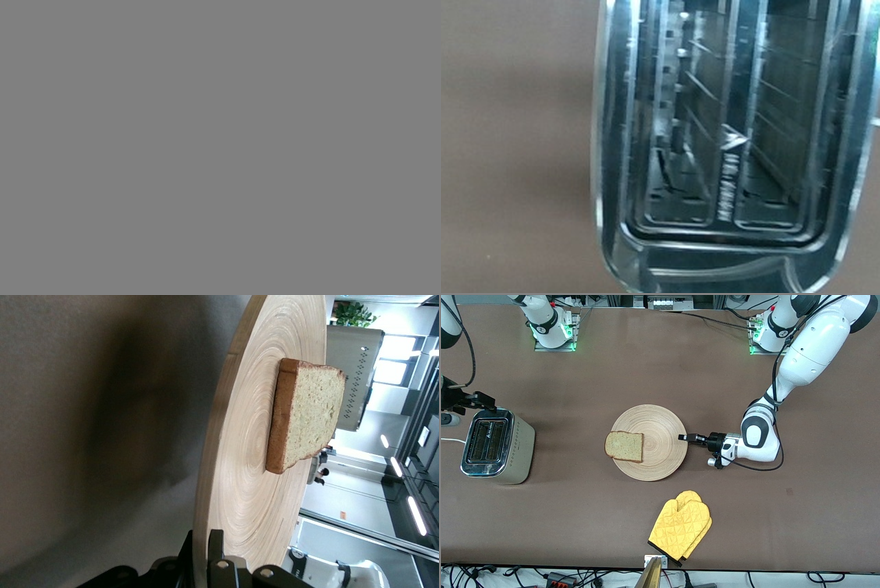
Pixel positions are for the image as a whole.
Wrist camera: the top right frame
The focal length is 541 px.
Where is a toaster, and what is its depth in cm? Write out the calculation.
Position in the image: (745, 126)
Edge pixels: (595, 72), (878, 97)
Size in pixels = √((878 − 595)² + (97 − 72)²) = 284 px
Real size ≈ 15.9 cm
Depth = focal length × real size ÷ size in pixels = 541 × 15.9 ÷ 284 = 30.3 cm
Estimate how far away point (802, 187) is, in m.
0.323
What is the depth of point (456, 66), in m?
0.479
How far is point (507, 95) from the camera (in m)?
0.483
